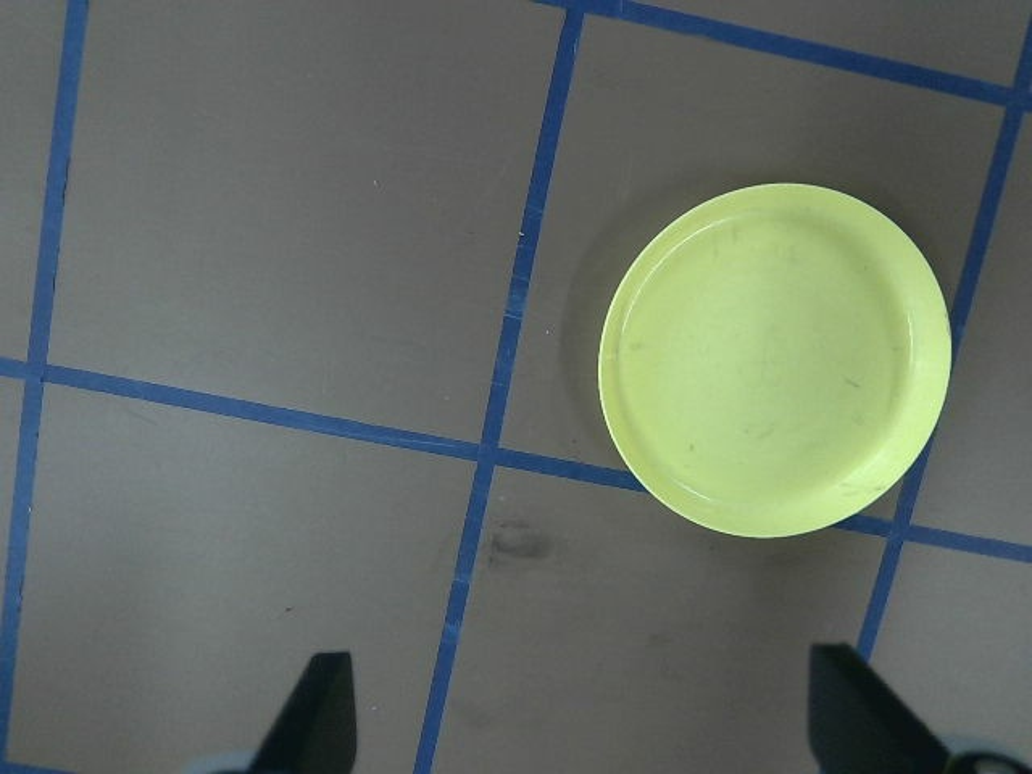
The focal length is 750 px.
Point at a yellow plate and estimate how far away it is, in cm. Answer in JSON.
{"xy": [776, 353], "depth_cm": 40.1}
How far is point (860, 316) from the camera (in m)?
0.40
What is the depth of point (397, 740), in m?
0.44
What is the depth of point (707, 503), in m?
0.41
